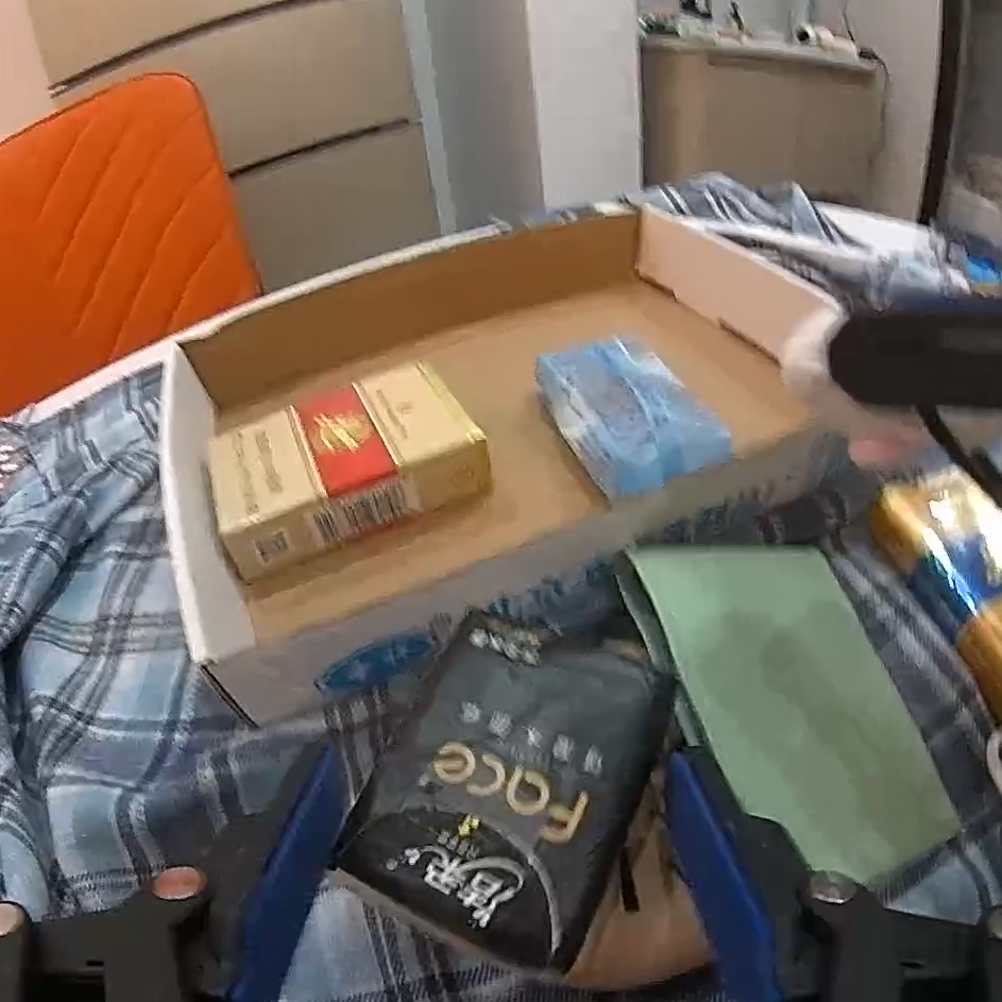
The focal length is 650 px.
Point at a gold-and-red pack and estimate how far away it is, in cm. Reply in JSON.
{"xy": [368, 455], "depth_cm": 19.8}
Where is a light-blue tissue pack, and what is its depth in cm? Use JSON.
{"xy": [627, 417], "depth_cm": 19.7}
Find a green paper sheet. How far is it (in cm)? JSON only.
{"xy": [816, 743], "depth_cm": 13.4}
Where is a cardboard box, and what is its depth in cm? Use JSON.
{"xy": [479, 306], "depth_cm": 29.1}
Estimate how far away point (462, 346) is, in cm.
27.9
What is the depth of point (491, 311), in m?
0.294
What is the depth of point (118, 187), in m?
0.394
